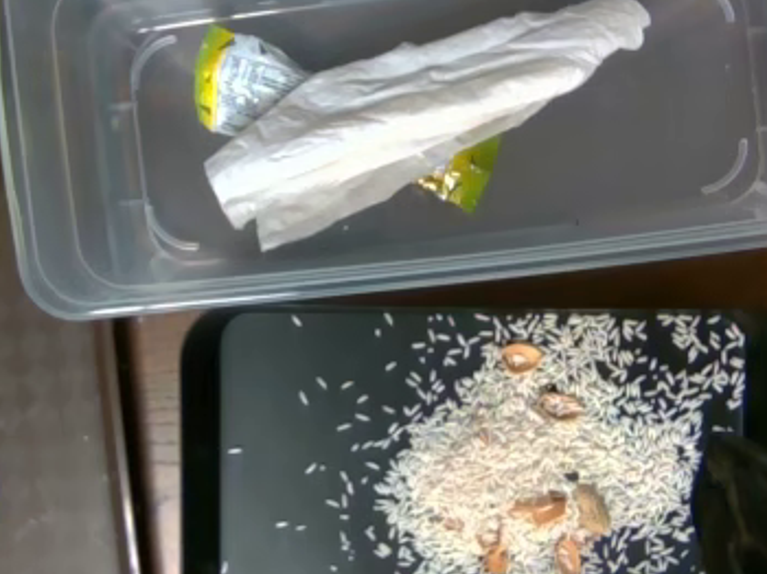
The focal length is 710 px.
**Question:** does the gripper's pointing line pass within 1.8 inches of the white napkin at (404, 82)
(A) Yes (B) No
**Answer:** A

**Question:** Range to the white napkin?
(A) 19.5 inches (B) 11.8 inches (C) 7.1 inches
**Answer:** B

